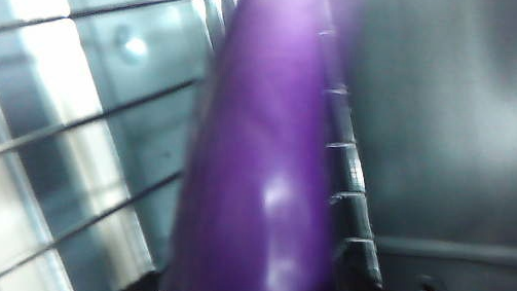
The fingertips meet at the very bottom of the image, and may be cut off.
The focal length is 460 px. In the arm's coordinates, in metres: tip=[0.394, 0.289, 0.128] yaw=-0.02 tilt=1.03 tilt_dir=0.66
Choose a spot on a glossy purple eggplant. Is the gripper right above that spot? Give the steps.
Glossy purple eggplant: at (257, 227)
Spot straight below the gripper: (50, 276)
Gap right in the picture ≈ -0.026 m (measured in the arm's xy plane; from this camera angle, the point appears right of the landing spot)
Gap up in the picture ≈ 0.012 m
Picture right, in the arm's axes = (cos(yaw), sin(yaw)) = (cos(-0.02), sin(-0.02)) = (1.000, -0.020)
Picture up, in the arm's axes = (-sin(yaw), cos(yaw)) = (0.020, 1.000)
Move = gap right × picture right + gap up × picture up = -0.026 × (1.000, -0.020) + 0.012 × (0.020, 1.000) = (-0.026, 0.013) m
Target = tip + move = (0.394, 0.289) + (-0.026, 0.013) = (0.368, 0.302) m
Length of the move = √((-0.026)² + 0.013²) = 0.029 m
Lined up (within 0.02 m)? 0.029 ≥ 0.02, so no
